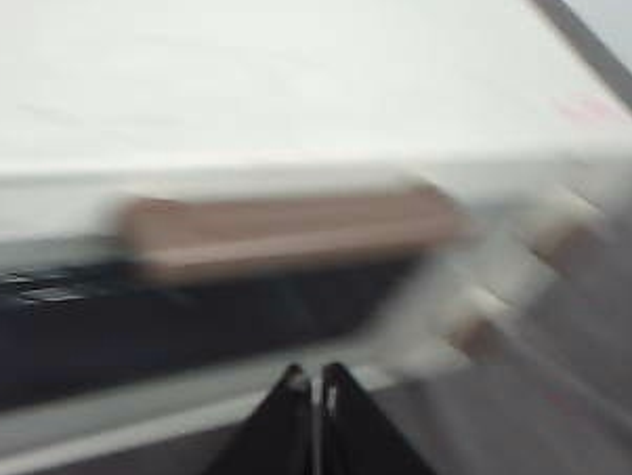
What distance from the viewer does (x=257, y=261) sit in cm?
28.6

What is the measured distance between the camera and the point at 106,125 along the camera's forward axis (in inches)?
10.66

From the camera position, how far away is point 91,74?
0.926ft

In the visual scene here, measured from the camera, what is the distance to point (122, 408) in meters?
0.40

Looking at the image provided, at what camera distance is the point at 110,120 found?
0.27m

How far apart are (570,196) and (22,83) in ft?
0.86

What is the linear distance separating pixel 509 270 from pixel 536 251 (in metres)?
0.02

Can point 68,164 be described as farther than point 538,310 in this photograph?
No

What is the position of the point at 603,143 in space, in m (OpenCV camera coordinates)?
(0.126, -0.041, 0.417)

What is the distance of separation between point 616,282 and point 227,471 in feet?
2.32

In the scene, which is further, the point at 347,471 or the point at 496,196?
the point at 496,196

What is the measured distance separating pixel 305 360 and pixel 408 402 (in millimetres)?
121

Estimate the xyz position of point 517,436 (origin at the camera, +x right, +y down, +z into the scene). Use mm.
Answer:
(121, 119, 584)

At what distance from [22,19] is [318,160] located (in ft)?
0.33

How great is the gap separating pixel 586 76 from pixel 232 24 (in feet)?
0.66

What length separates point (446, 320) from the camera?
0.50m

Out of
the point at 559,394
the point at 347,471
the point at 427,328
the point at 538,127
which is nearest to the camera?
the point at 347,471

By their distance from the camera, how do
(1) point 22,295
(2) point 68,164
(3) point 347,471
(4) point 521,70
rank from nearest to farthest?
(3) point 347,471 < (2) point 68,164 < (1) point 22,295 < (4) point 521,70

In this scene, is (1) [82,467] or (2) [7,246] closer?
(2) [7,246]

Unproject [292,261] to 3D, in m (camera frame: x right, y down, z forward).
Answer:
(-0.007, 0.007, 0.297)

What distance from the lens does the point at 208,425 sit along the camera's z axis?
0.47 metres

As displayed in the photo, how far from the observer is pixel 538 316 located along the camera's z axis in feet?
2.22

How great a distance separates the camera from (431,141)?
1.146 feet
